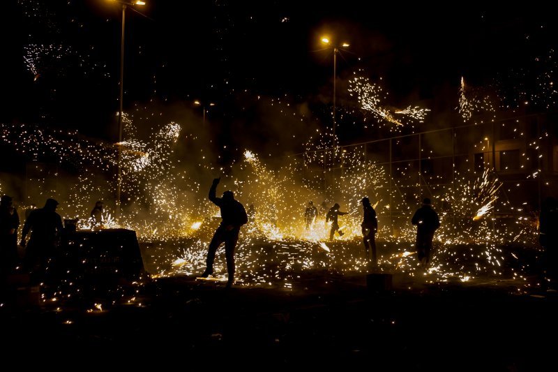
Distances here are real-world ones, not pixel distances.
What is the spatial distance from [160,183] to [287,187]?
32.2ft

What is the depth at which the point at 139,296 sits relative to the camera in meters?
6.71

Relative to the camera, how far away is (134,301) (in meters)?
6.40

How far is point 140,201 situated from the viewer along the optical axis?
3169cm

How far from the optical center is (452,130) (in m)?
18.8

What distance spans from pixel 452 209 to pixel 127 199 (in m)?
21.9

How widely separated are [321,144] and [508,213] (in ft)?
56.4

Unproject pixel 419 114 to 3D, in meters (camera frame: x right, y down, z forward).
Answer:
(9.09, -4.65, 29.33)

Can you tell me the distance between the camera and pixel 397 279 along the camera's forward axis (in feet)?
30.0

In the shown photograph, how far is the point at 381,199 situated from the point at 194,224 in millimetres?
9669

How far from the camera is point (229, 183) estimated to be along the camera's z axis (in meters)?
35.4

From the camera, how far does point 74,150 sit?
3162 cm

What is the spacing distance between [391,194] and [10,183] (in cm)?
2321

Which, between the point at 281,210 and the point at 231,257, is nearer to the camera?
the point at 231,257

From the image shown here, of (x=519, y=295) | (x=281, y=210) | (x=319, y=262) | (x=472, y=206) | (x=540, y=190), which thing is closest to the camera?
(x=519, y=295)

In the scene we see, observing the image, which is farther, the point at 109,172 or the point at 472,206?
the point at 109,172

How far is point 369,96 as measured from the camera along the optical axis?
23.5 meters

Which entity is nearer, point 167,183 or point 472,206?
point 472,206

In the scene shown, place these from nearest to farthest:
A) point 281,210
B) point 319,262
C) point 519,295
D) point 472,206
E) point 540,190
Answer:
point 519,295 < point 319,262 < point 540,190 < point 472,206 < point 281,210

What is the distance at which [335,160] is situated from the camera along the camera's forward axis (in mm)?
24922

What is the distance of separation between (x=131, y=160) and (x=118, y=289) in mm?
23911

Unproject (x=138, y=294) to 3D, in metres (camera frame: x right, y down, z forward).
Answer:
(-2.14, 1.65, 6.91)

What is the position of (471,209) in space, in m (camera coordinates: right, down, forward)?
(7.83, 0.93, 18.41)
